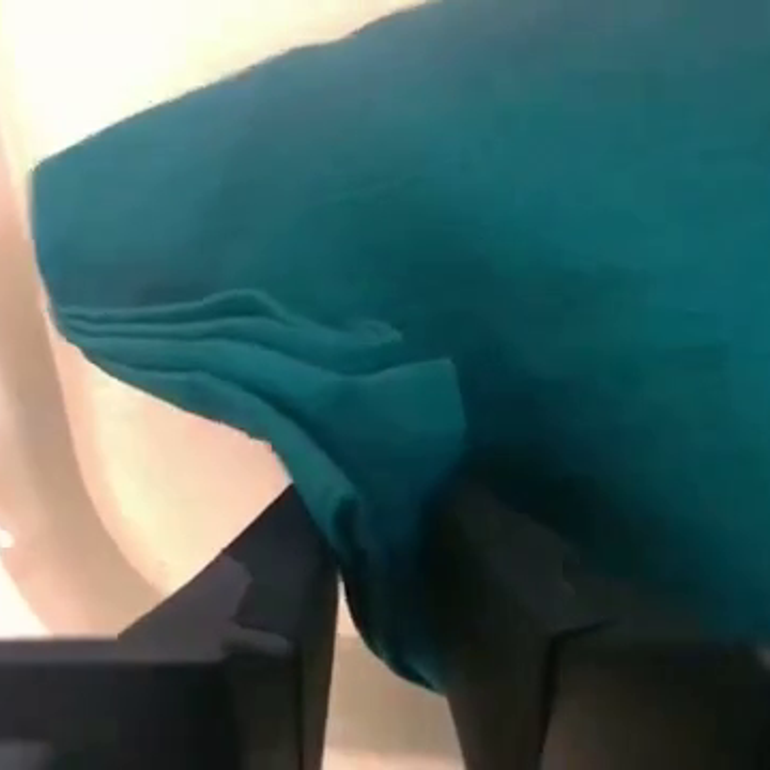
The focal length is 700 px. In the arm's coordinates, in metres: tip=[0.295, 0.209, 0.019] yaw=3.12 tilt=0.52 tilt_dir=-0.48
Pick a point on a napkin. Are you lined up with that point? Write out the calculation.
Napkin: pixel (666, 279)
Spot straight below the gripper: (390, 501)
Error right in the image ≈ 0.036 m
Error up in the image ≈ 0.035 m
Image right, in the arm's axes = (cos(yaw), sin(yaw)) = (cos(3.12), sin(3.12)) = (-1.000, 0.022)
Image up, in the arm's axes = (-sin(yaw), cos(yaw)) = (-0.022, -1.000)
Move = error right × image right + error up × image up = 0.036 × (-1.000, 0.022) + 0.035 × (-0.022, -1.000) = (-0.037, -0.034) m
New position = tip + move = (0.295, 0.209) + (-0.037, -0.034) = (0.258, 0.175) m
Distance to move = √((-0.037)² + (-0.034)²) = 0.050 m
Lined up (within 0.02 m)? 0.050 ≥ 0.02, so no
